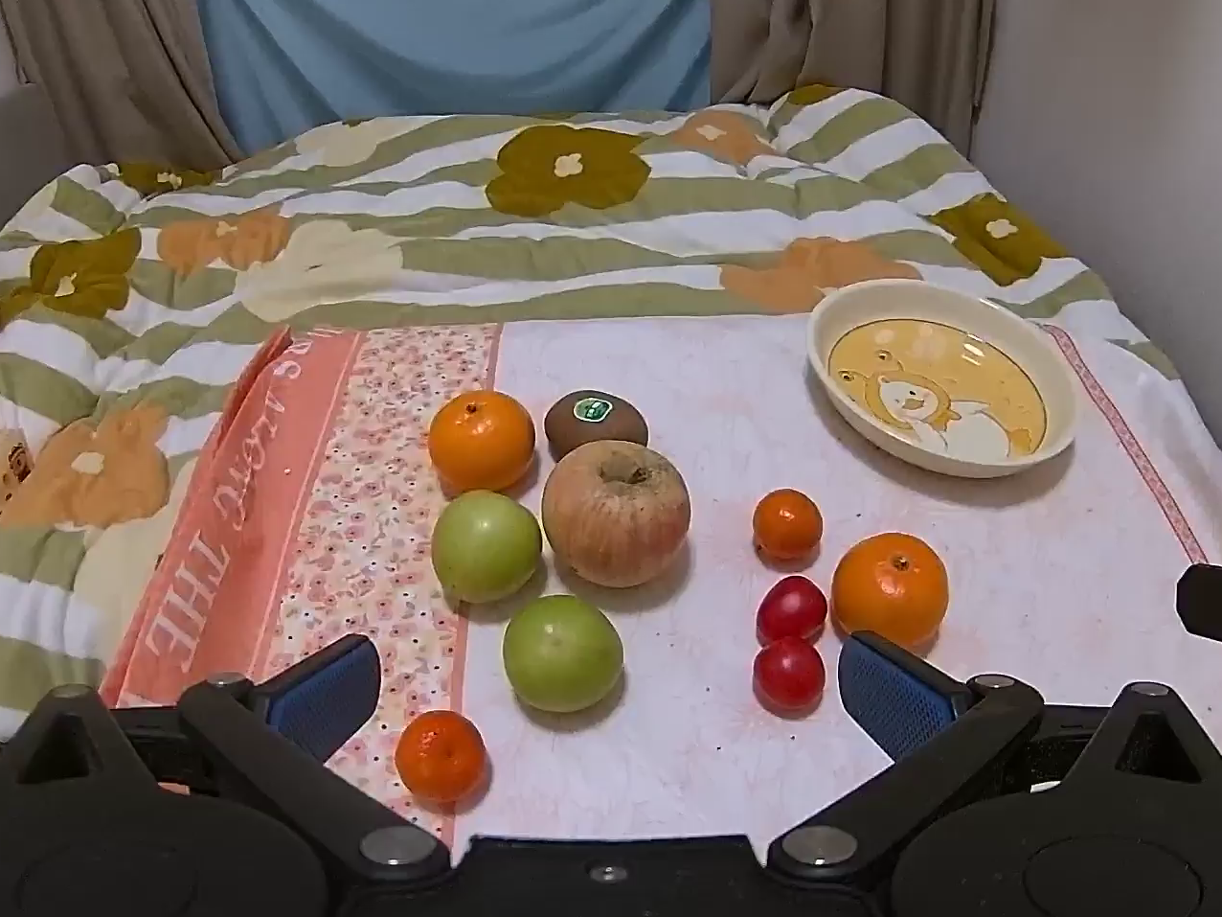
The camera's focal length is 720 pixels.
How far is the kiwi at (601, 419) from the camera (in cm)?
41.6
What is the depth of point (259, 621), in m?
0.35
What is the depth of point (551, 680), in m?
0.29
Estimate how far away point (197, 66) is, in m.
1.19
